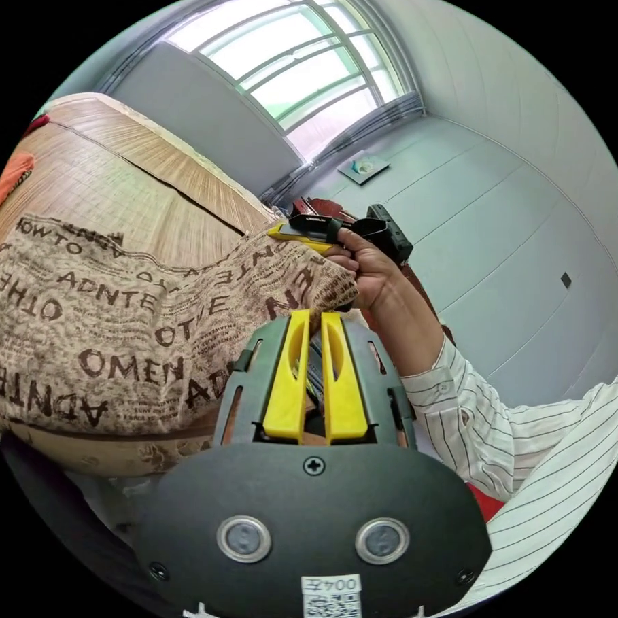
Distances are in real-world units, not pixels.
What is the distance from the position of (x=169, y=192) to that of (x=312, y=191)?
97.30 inches

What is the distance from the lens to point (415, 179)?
178.8 cm

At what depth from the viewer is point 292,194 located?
261.6 centimetres

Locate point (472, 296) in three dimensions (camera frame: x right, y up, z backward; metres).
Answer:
(1.362, 0.122, -1.261)

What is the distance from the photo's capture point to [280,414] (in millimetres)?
65

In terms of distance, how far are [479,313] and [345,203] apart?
195.5 centimetres

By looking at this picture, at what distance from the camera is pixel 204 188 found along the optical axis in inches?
35.39

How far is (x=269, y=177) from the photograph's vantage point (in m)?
2.349

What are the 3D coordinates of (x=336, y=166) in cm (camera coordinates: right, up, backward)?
(41.1, 216.3, -245.8)

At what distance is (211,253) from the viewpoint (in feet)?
2.078

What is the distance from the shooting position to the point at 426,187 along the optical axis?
1.693m

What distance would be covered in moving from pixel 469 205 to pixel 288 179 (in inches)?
92.27

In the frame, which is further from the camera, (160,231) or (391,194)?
(391,194)

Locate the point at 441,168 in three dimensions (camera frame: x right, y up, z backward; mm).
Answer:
(1588, 1721, -1629)

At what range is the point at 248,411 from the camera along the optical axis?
6.5 cm

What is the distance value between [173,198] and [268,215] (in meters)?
1.321

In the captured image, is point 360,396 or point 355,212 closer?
point 360,396

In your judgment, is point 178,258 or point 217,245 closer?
point 178,258

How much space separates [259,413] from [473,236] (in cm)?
214.0

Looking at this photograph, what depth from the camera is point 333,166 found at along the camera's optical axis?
8.164 feet

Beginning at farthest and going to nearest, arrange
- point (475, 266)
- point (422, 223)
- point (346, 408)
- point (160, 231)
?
point (422, 223)
point (475, 266)
point (160, 231)
point (346, 408)

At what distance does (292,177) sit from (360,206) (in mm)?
1142

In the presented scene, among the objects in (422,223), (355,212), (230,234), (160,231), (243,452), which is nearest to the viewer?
(243,452)
